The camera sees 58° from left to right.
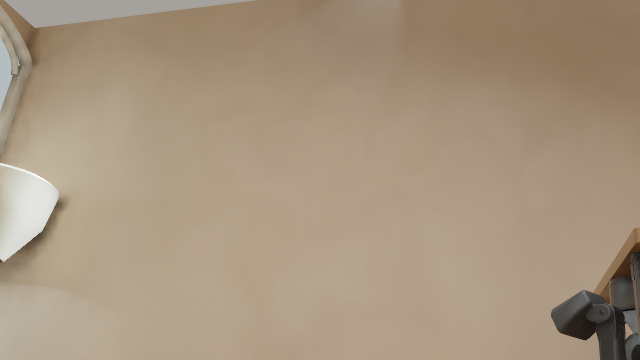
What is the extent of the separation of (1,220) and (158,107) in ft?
2.882

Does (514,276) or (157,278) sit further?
(157,278)

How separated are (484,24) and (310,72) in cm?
81.2

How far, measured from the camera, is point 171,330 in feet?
7.848

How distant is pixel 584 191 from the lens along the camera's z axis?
7.122 ft

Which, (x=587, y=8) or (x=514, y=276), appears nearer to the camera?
(x=514, y=276)

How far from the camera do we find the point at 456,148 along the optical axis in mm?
2379

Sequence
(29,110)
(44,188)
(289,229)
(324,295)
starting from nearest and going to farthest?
(324,295) < (289,229) < (44,188) < (29,110)

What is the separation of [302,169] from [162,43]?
3.766 feet

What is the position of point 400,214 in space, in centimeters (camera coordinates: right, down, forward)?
(32.3, 13.8, 232.9)

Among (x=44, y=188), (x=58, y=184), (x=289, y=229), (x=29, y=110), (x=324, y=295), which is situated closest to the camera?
(x=324, y=295)

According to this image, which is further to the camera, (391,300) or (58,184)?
(58,184)

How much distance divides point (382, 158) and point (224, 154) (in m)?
0.740

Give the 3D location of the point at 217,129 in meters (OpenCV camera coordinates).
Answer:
(-0.485, -0.239, 2.745)

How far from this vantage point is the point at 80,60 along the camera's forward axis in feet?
10.452

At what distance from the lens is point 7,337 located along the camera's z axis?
102.02 inches

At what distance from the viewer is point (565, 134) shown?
89.73 inches

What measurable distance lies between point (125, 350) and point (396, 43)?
178.7 cm

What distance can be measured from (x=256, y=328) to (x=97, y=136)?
1.345m

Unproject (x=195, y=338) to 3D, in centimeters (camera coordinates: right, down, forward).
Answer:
(-50.4, 64.1, 235.0)

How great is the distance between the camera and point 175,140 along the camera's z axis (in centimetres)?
278.6

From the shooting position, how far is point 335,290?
89.53 inches

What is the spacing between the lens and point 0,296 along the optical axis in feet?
8.831
